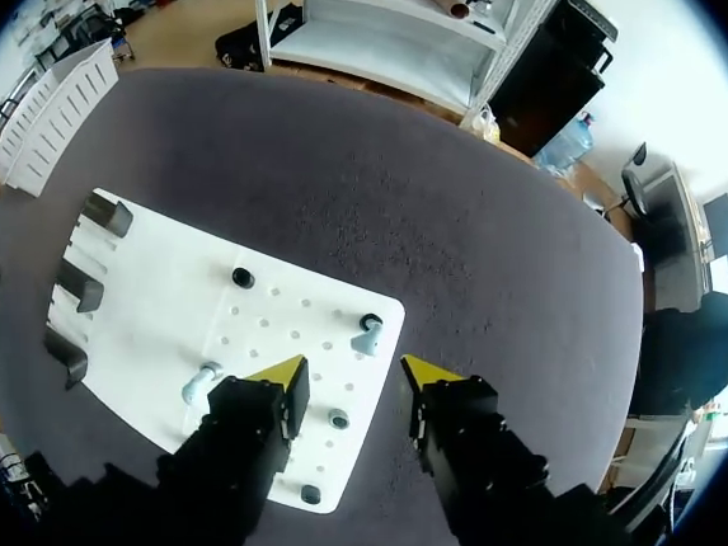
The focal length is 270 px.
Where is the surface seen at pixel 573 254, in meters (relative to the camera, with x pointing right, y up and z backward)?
(0.213, 0.016, -0.212)

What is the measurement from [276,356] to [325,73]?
1.483 metres

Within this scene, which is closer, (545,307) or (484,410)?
(484,410)

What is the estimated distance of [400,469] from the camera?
14.7 centimetres

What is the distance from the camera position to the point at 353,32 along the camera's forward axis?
43.39 inches

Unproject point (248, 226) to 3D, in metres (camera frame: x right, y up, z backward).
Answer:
(-0.080, 0.031, -0.171)

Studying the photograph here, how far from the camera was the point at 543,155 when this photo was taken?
1.167 metres

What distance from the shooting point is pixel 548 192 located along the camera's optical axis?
0.737ft

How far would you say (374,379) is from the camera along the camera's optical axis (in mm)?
155

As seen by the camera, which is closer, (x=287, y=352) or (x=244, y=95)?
(x=287, y=352)

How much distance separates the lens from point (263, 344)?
150 millimetres

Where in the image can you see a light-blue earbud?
[367,338]

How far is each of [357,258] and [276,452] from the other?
0.131 metres

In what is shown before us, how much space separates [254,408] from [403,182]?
0.180 m

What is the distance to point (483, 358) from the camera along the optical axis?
0.174 m

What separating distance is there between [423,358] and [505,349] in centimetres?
6.8

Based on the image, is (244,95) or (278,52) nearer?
(244,95)

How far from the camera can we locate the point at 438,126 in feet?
0.719
